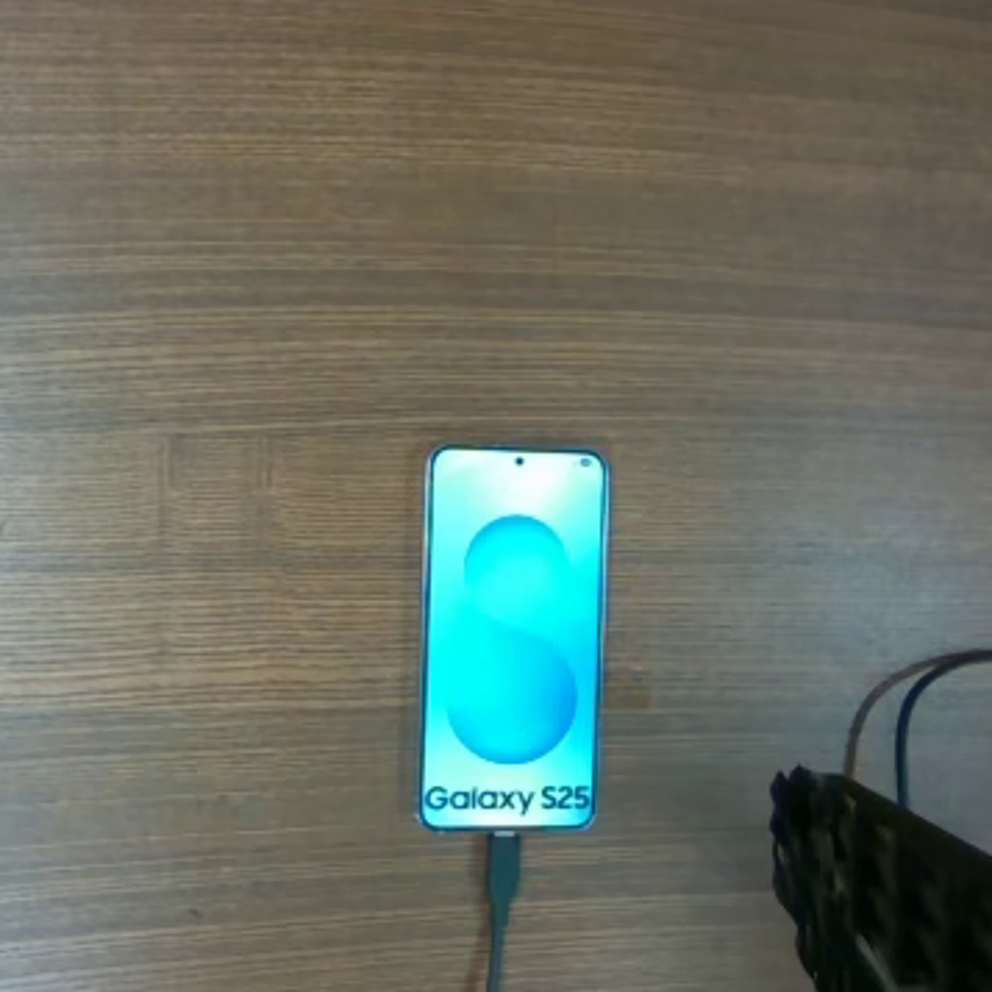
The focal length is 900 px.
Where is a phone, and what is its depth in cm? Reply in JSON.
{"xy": [515, 501], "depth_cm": 34.6}
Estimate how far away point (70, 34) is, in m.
0.34
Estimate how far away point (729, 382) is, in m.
0.37
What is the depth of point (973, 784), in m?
0.38
